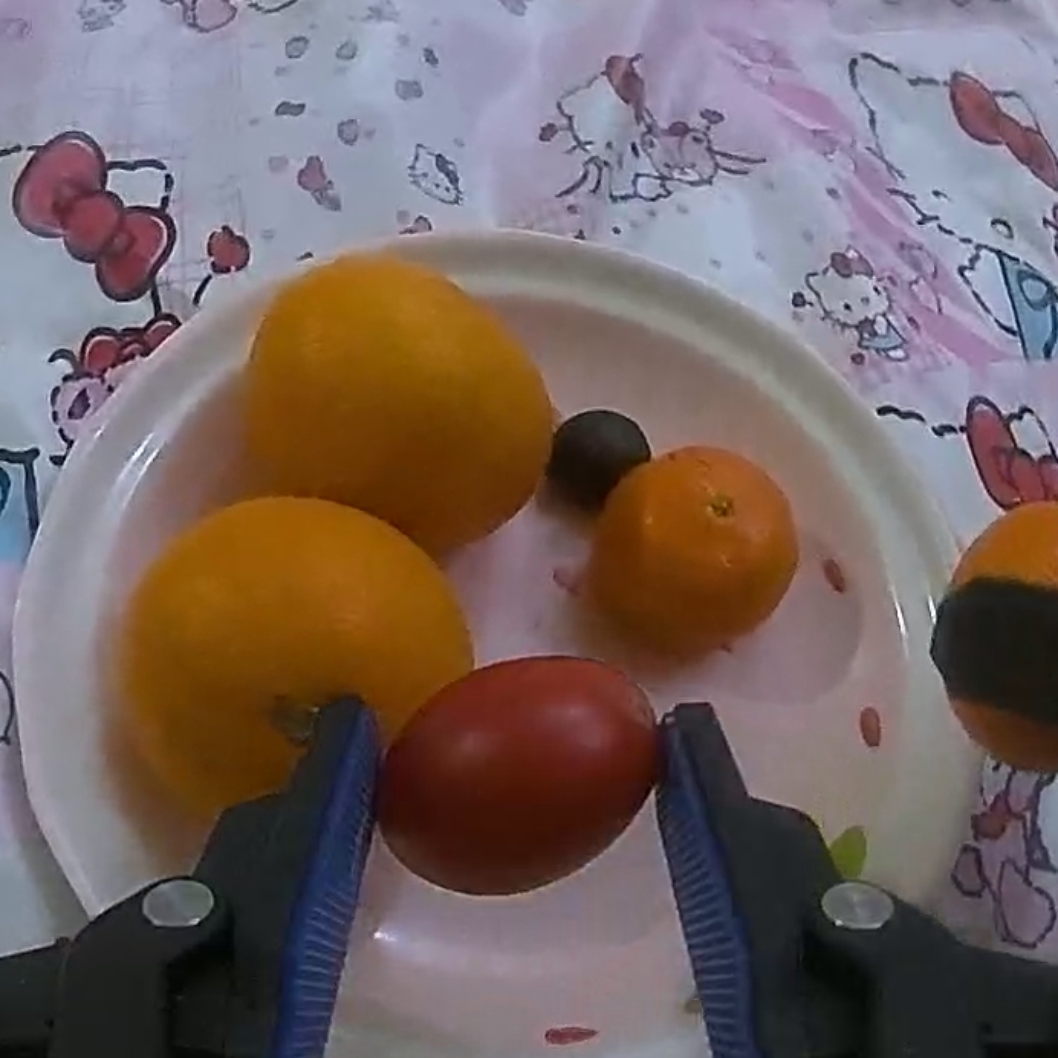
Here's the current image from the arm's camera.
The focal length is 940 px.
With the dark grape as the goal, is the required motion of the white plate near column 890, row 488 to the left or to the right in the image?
left
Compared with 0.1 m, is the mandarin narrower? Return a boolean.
true
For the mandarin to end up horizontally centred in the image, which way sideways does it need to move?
left
